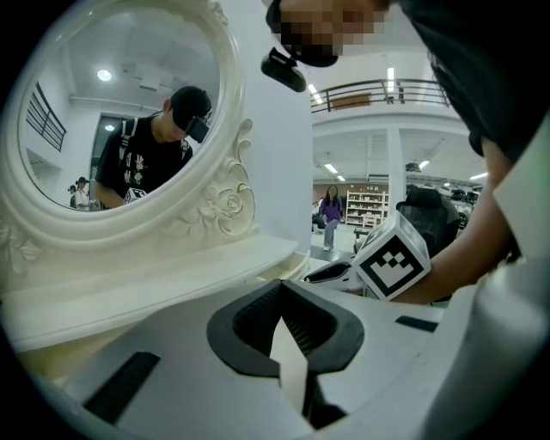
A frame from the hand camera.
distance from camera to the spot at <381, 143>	87.8 in
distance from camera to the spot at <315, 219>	185.6 in
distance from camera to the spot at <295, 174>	22.6 in
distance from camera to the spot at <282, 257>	9.5 in
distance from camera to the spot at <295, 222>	24.1 in
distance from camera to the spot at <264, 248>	10.9 in
